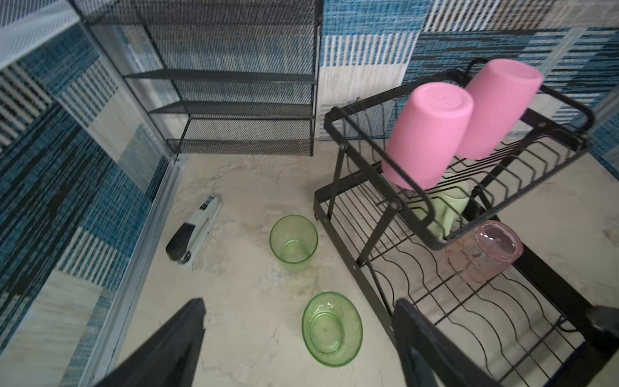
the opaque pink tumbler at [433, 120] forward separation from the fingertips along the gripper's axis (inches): 6.2
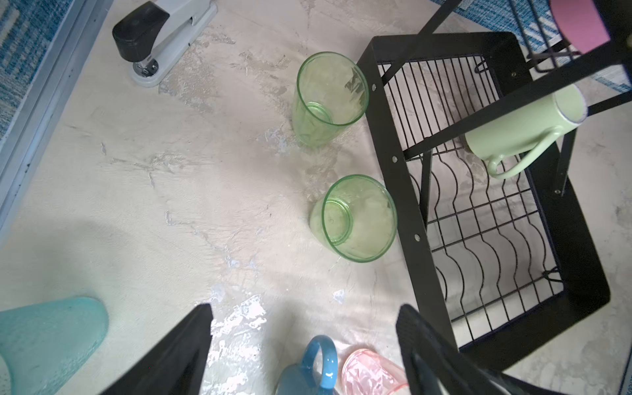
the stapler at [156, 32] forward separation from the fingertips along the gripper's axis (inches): 9.3
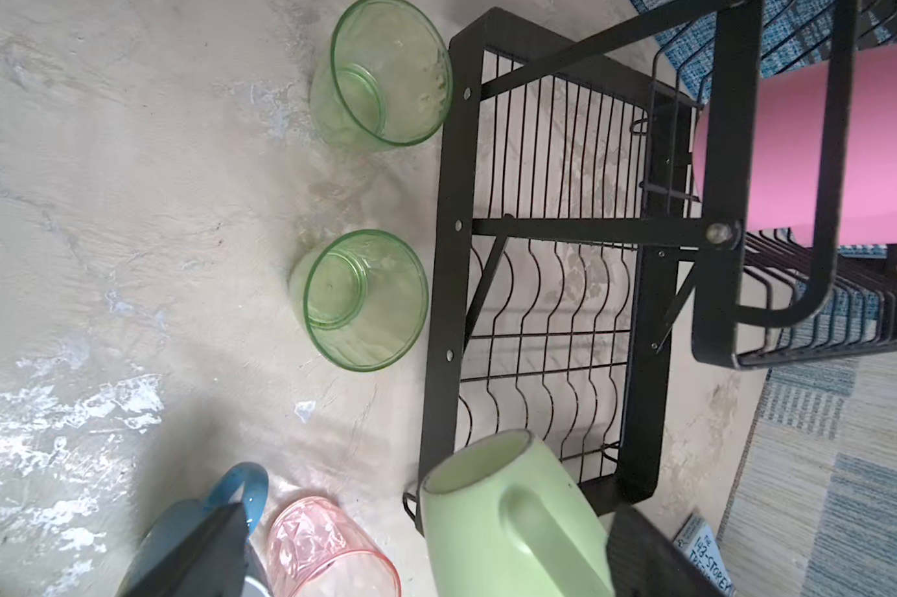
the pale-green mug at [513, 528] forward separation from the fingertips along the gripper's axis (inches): 1.7
